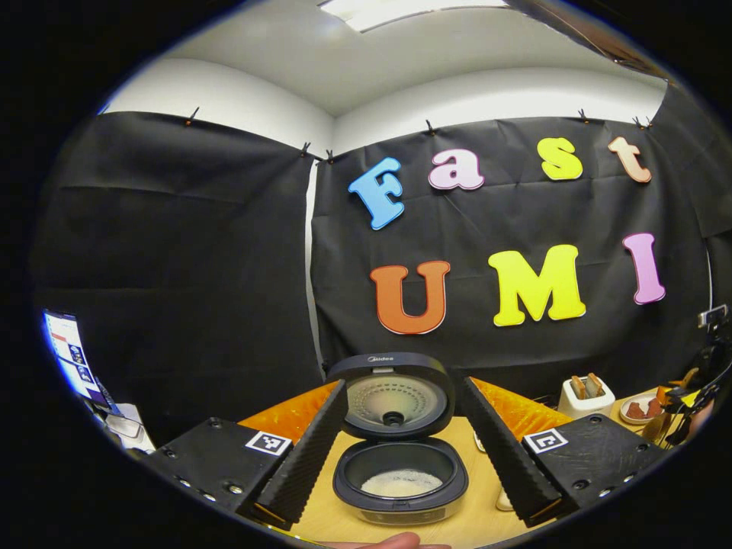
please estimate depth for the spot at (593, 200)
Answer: Approximately 535 millimeters.
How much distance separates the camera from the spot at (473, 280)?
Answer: It's roughly 770 millimeters from the lens.
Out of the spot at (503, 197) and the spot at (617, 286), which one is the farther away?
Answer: The spot at (503, 197) is the more distant one.
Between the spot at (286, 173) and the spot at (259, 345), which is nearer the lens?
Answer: That would be the spot at (259, 345).
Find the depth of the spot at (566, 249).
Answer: That's 593 millimeters.
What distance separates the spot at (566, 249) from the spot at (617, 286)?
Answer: About 241 millimeters, straight-line.
